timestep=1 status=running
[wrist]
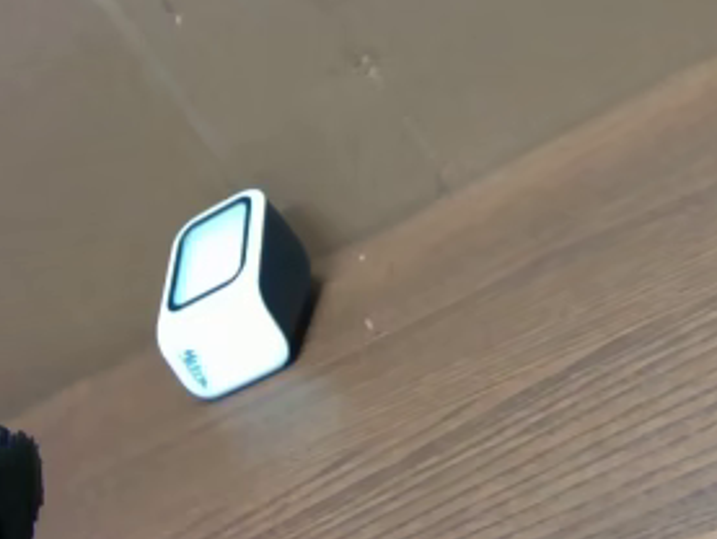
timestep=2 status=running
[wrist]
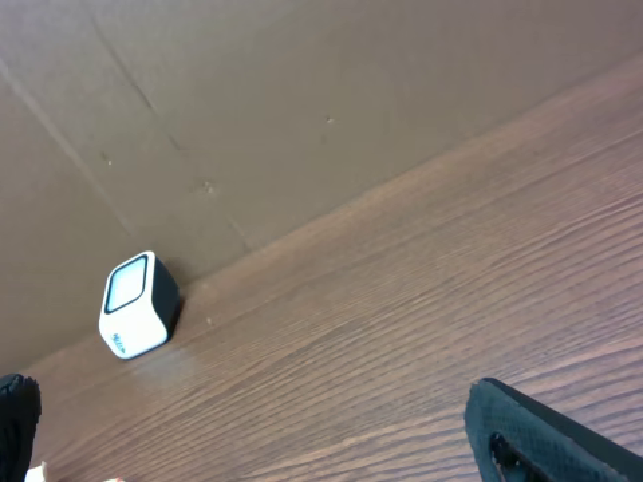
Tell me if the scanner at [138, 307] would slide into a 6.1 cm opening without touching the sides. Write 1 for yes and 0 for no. 0
